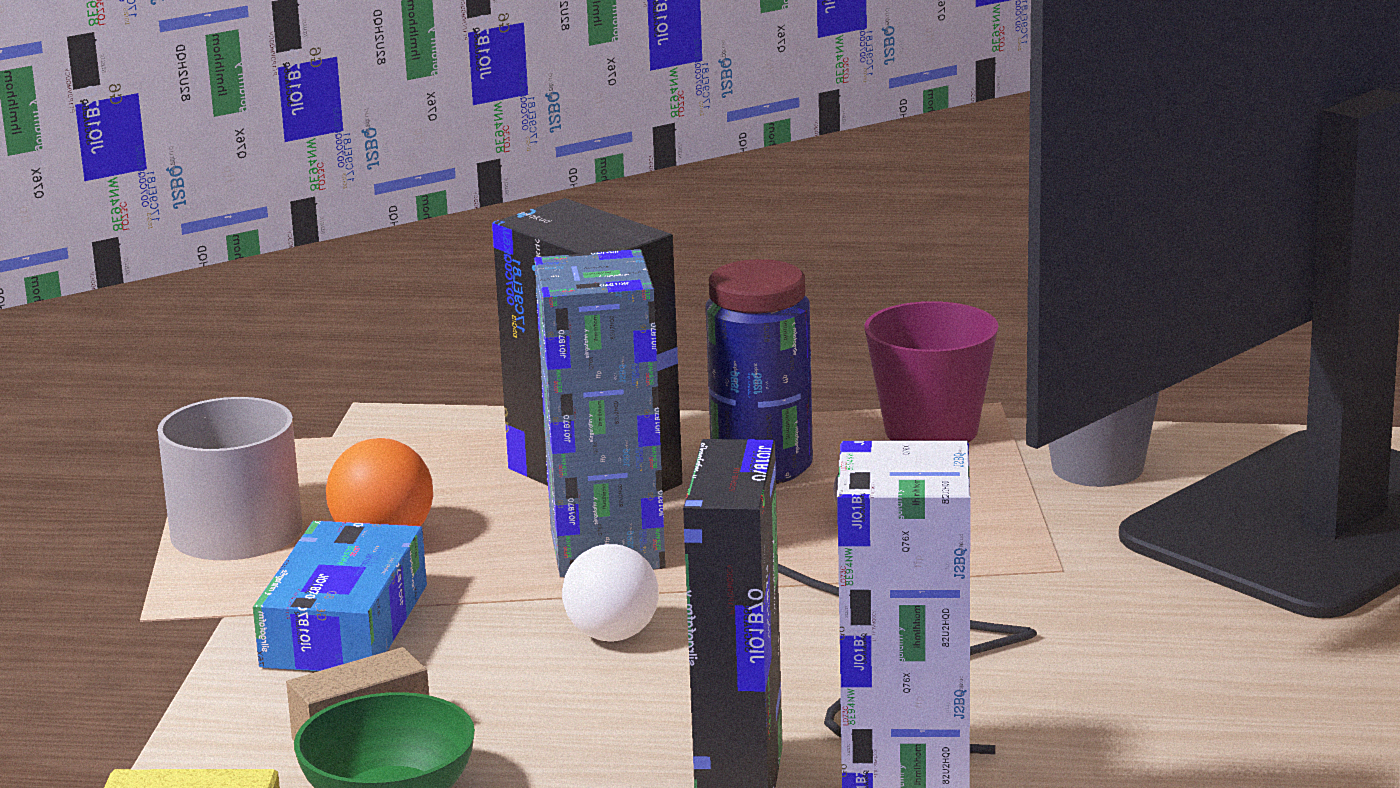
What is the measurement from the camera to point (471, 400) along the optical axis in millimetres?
4064

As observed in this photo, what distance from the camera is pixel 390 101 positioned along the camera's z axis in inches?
183.07

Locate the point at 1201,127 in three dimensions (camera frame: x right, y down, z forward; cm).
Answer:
(27.9, -14.8, 164.6)

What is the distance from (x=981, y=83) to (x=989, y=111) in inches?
2.76

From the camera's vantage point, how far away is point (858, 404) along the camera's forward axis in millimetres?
4007

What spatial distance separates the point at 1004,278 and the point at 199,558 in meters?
2.689

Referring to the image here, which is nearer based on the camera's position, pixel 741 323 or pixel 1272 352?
pixel 741 323

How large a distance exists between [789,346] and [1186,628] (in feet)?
1.067

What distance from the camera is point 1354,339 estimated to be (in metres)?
1.766

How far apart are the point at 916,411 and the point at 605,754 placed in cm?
43.3

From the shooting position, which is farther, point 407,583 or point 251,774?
point 407,583

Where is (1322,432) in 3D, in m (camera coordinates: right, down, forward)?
(0.378, 0.023, 1.795)

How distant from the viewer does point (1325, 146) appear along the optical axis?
1.729m

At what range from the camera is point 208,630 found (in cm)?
346.2

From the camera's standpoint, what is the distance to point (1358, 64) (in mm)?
1739

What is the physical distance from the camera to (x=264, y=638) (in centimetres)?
171.6

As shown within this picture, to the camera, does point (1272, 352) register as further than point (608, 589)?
Yes

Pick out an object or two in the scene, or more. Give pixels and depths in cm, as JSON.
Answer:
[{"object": "box", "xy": [734, 614], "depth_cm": 149.9}]
